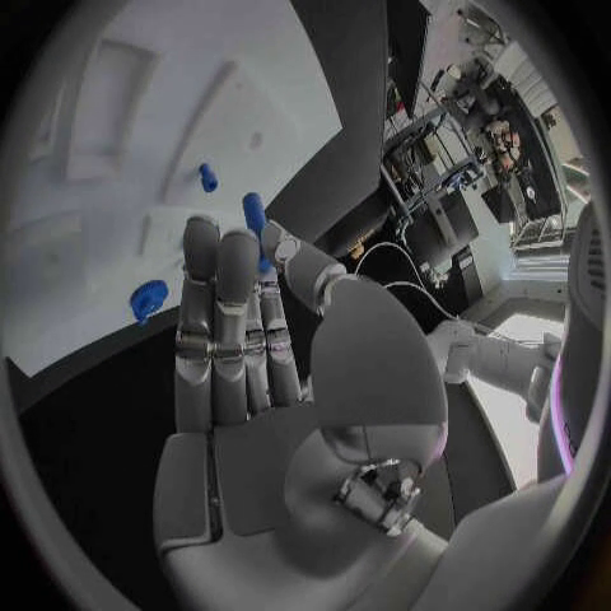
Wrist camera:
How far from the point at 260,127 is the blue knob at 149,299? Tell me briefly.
About 9.1 in.

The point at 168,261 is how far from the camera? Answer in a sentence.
It's about 7.4 in away.

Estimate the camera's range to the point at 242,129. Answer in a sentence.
I'd say 4.4 in.

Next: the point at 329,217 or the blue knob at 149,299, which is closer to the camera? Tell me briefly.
Going with the blue knob at 149,299.

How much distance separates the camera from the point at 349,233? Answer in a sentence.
I'd say 49.4 in.

